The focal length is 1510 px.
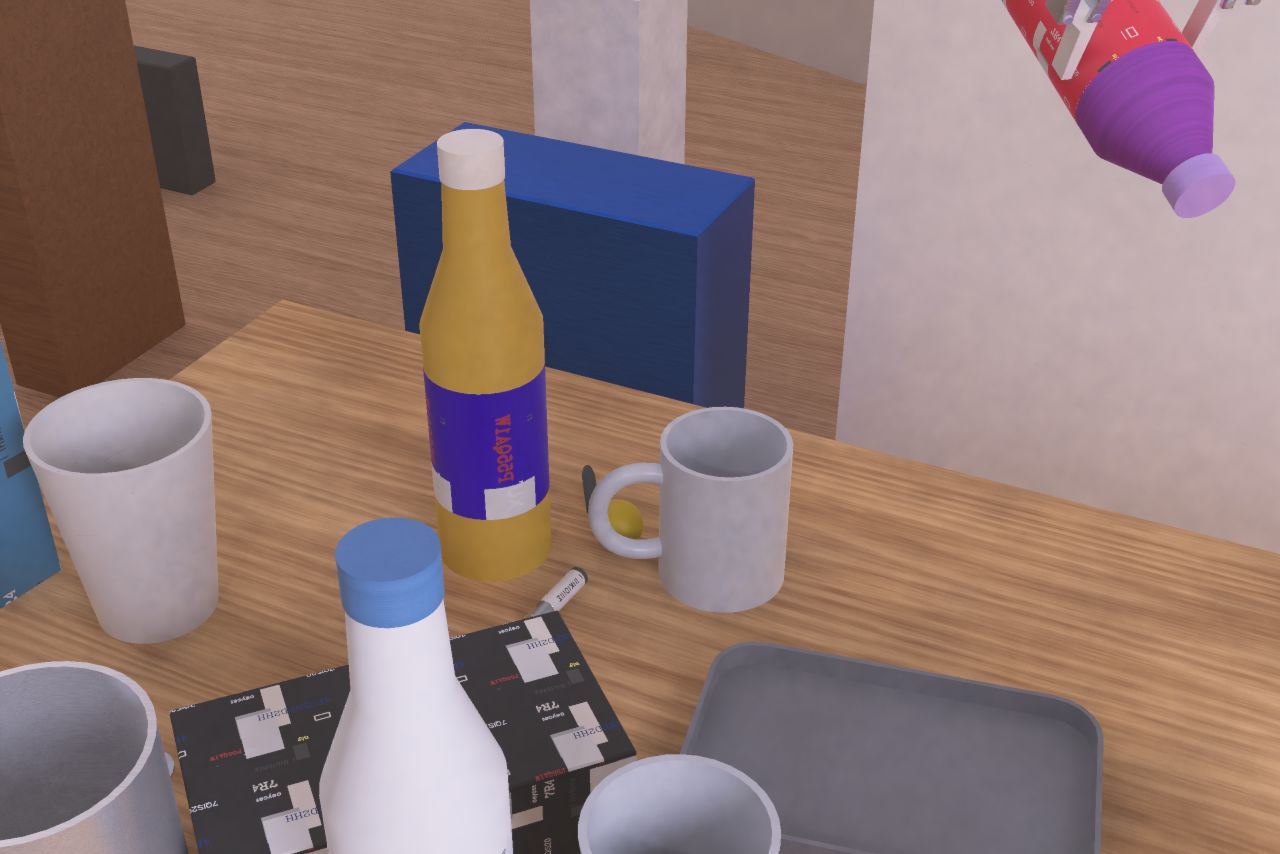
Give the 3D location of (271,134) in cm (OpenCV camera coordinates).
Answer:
(-90.9, -72.2, 372.3)

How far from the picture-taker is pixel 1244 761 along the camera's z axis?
67.9cm

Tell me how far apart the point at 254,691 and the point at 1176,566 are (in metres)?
0.476

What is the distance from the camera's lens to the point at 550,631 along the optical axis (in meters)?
0.657

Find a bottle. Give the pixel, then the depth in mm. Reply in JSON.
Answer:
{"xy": [407, 712], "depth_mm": 448}

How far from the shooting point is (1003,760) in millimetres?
675

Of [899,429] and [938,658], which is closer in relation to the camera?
[938,658]

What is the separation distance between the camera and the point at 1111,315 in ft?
6.494

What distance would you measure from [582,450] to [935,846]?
339 mm

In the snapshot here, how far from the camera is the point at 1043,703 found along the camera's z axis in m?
0.695

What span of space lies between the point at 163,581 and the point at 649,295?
132.8 centimetres

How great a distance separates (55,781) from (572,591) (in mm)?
267

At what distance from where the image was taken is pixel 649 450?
886 millimetres

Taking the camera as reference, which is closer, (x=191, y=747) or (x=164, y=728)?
(x=191, y=747)

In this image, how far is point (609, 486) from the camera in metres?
0.745

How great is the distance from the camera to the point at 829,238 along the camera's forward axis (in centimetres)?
324.9

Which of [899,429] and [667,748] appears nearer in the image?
[667,748]

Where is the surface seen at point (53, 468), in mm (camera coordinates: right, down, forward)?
(-264, 19, 678)
